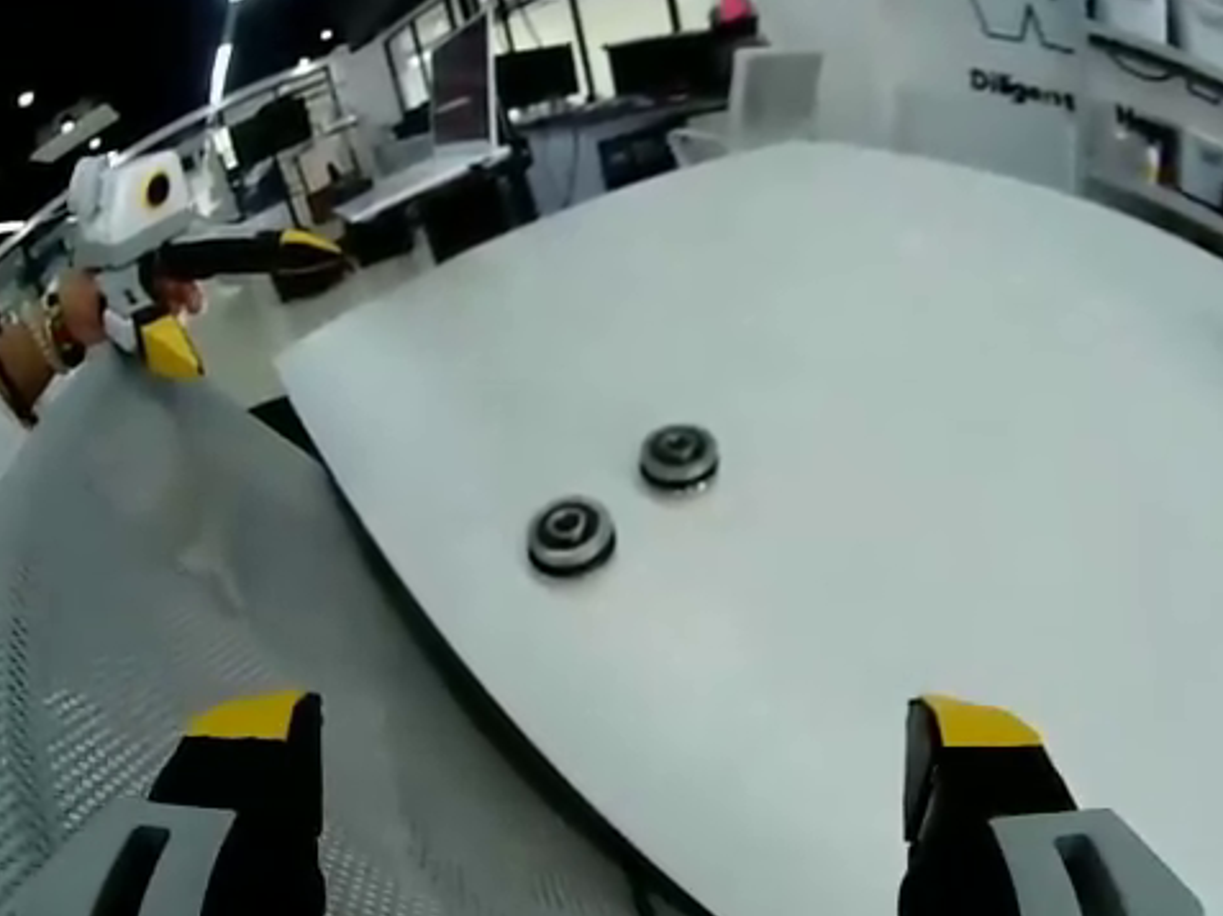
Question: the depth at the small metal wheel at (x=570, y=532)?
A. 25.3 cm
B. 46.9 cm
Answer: A

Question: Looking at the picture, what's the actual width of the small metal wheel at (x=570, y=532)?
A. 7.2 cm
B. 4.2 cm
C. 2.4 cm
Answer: B

